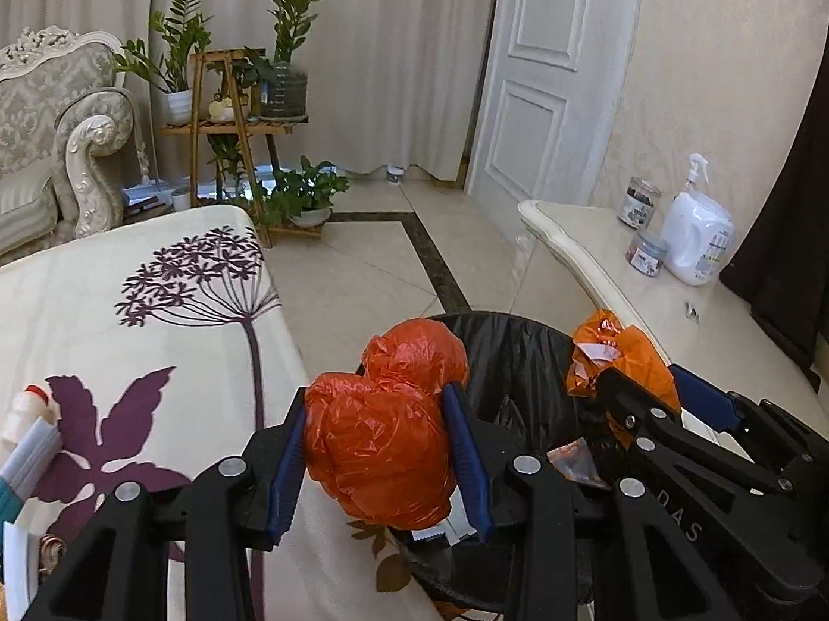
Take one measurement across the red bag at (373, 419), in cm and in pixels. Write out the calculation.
Real span: about 4.1 cm
Endpoints: (307, 412), (444, 427)
Span in the image = sqrt((444 - 307)^2 + (427 - 412)^2) = 138 px
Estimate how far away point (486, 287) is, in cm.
128.6
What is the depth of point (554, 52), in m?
1.030
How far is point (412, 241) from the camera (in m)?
1.460
